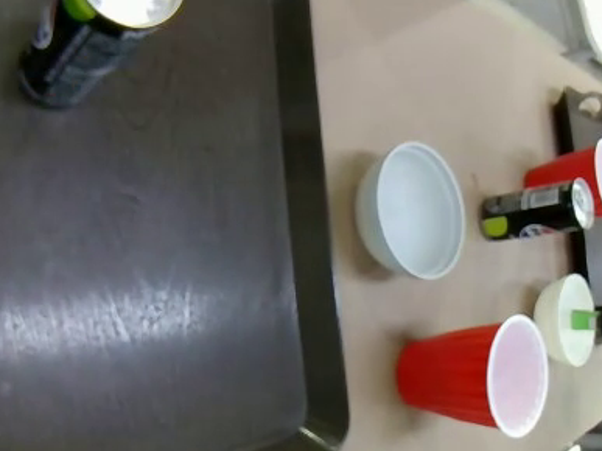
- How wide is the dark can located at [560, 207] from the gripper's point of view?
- It's about 4.6 centimeters across.
